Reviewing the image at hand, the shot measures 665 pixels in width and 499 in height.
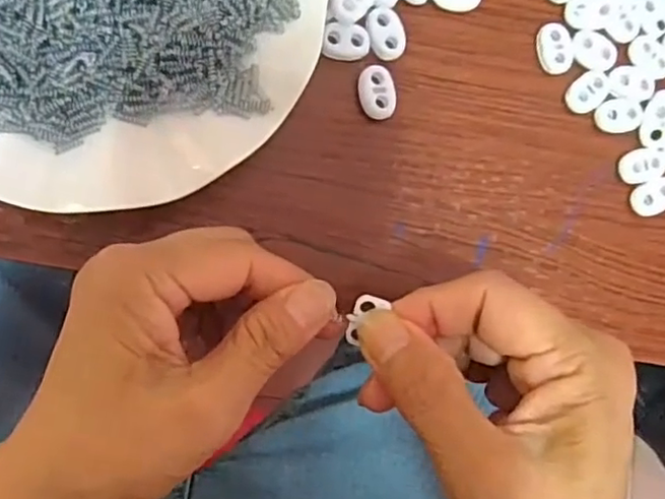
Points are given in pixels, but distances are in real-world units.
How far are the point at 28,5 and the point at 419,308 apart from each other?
0.182 meters

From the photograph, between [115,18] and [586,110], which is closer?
[115,18]

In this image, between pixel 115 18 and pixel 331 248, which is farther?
pixel 331 248

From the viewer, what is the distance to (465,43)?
0.987 ft

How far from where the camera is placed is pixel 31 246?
0.250 meters

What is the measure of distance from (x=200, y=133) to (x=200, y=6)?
0.049m

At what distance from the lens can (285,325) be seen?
0.210 m

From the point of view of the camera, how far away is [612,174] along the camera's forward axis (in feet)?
1.027

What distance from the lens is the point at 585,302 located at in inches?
12.09

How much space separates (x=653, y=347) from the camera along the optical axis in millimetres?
314

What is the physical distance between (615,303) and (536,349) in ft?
0.420

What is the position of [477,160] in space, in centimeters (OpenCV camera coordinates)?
(6.5, -4.0, 29.9)

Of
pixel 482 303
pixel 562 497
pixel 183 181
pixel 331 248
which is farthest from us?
pixel 331 248

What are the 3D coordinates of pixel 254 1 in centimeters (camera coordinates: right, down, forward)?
(-3.1, -9.8, 25.7)

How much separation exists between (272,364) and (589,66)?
0.210m

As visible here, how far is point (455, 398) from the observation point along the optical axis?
195 millimetres

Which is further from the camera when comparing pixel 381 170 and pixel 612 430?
pixel 381 170

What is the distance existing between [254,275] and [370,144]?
10.3 centimetres

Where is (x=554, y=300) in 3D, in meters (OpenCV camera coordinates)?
(0.101, 0.024, 0.302)

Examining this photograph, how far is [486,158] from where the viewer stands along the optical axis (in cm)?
30.0

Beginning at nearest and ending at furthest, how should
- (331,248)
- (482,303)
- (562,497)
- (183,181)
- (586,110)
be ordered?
1. (562,497)
2. (482,303)
3. (183,181)
4. (331,248)
5. (586,110)

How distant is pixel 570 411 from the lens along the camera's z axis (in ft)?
0.643

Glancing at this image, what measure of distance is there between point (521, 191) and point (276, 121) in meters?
0.120
